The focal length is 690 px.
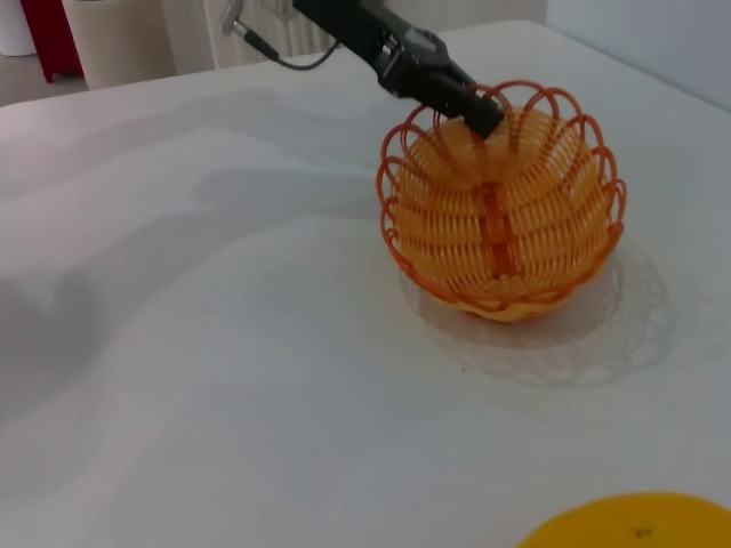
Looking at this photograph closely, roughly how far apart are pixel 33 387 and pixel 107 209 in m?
0.180

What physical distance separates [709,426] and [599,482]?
0.059 metres

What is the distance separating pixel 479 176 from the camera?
397 mm

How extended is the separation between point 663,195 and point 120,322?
344 millimetres

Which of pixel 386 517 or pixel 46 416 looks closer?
pixel 386 517

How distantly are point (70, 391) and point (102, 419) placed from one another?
30 mm

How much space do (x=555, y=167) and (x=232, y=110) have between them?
351mm

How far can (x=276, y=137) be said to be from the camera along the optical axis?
57.6 cm

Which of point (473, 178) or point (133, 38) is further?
point (133, 38)

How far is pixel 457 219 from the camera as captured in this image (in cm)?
38.9

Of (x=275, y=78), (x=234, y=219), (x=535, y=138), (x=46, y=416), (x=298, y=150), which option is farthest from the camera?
(x=275, y=78)

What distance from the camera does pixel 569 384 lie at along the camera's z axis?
321 millimetres

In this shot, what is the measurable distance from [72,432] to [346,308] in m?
0.146

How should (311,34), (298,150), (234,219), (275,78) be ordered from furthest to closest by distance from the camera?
(311,34) > (275,78) > (298,150) > (234,219)

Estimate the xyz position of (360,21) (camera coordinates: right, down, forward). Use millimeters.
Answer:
(-7, -140, 384)

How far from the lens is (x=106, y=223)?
0.475 meters

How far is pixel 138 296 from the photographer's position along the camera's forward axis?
1.318 feet

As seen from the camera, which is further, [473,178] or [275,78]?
[275,78]

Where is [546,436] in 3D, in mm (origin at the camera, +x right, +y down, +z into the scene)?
(74, 69, 297)

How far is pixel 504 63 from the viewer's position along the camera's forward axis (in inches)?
27.09

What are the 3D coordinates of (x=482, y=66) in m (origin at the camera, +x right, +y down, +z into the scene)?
(0.108, -0.205, 0.683)

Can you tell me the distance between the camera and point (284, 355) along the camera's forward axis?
350 mm

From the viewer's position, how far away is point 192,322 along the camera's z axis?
378 millimetres
